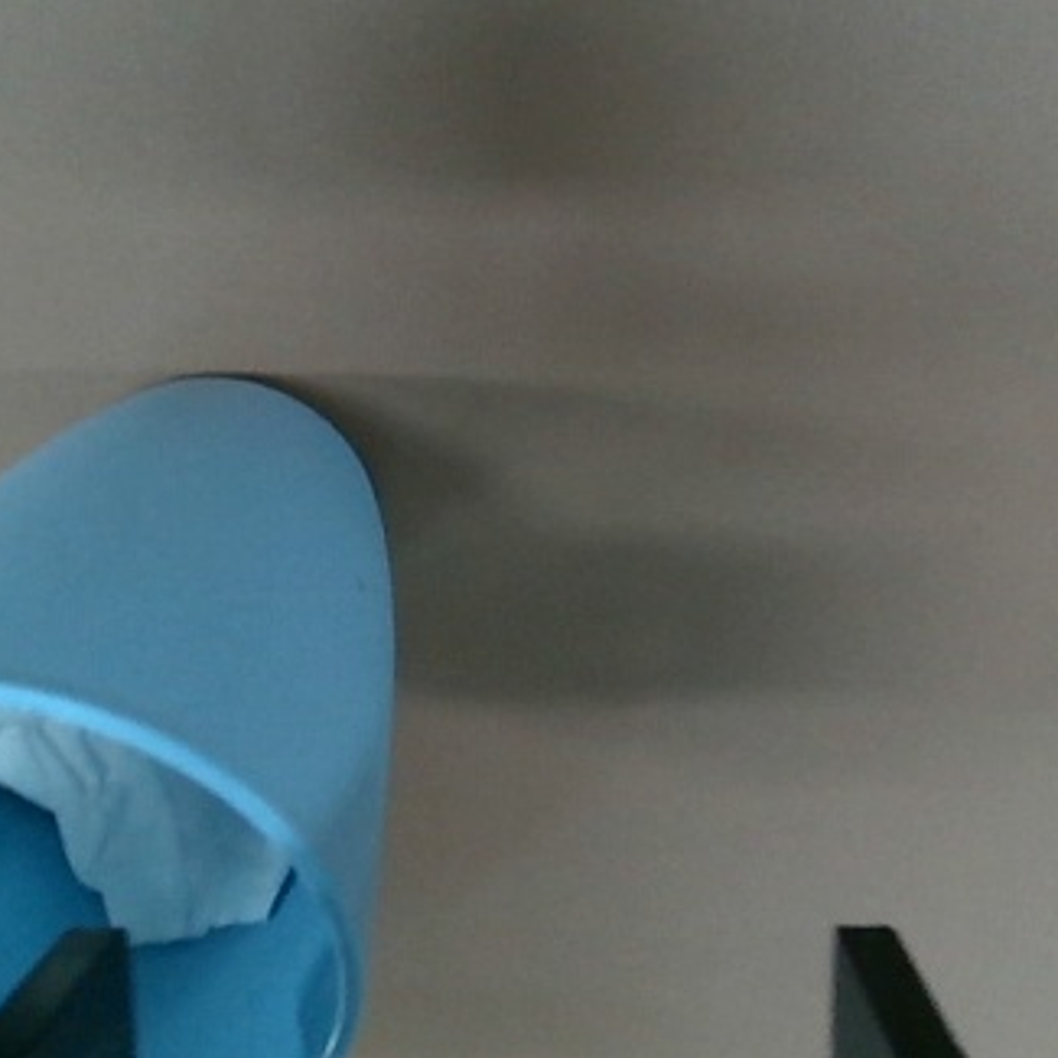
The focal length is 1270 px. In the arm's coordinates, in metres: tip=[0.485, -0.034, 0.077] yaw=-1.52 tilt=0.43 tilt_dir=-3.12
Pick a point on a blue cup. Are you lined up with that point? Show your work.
Blue cup: pixel (167, 584)
Where the gripper would land: (511, 597)
Gap right in the image: about -0.034 m
Gap up in the image: about 0.054 m
Image right, in the arm's axes = (cos(yaw), sin(yaw)) = (cos(-1.52), sin(-1.52)) = (0.051, -0.999)
Image up, in the arm's axes = (-sin(yaw), cos(yaw)) = (0.999, 0.051)
Move = gap right * image right + gap up * image up = -0.034 * (0.051, -0.999) + 0.054 * (0.999, 0.051) = (0.052, 0.037) m
Goal = tip + move = (0.485, -0.034) + (0.052, 0.037) = (0.537, 0.003) m
Length of the move = sqrt(0.052^2 + 0.037^2) = 0.064 m
Lined up (within 0.02 m)? 0.064 >= 0.02, so no
